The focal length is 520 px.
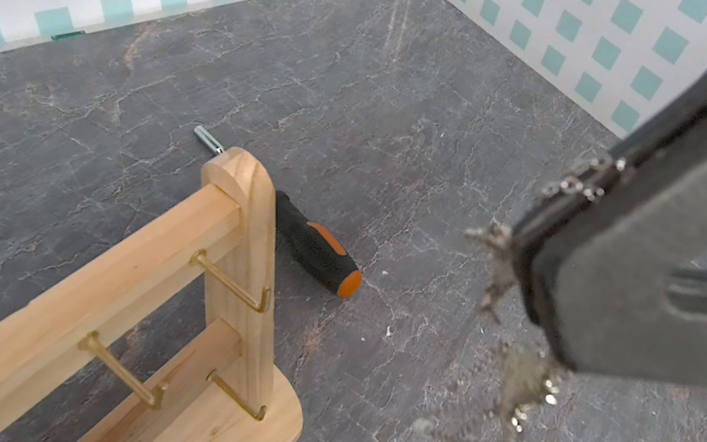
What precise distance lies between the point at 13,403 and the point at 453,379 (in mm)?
268

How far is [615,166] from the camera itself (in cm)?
6.5

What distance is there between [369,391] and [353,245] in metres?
0.112

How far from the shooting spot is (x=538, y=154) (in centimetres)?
52.4

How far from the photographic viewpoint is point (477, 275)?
16.41 inches

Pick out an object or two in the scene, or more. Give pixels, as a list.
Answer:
- necklace (524, 384)

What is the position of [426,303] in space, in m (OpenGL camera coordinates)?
(0.058, -0.058, -0.394)

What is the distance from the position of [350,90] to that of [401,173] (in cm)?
11.6

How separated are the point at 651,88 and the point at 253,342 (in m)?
0.552

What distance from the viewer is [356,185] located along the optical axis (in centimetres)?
45.8

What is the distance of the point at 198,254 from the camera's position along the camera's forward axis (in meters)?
0.188

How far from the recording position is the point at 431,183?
1.555 feet

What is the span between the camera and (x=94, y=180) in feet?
1.380

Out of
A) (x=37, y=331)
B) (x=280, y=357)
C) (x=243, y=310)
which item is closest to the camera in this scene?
(x=37, y=331)

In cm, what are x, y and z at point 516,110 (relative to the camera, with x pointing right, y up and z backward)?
(18.8, 11.9, -56.5)

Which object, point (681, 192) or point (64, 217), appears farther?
point (64, 217)

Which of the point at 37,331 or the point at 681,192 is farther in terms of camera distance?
the point at 37,331

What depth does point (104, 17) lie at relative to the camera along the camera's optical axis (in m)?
0.572
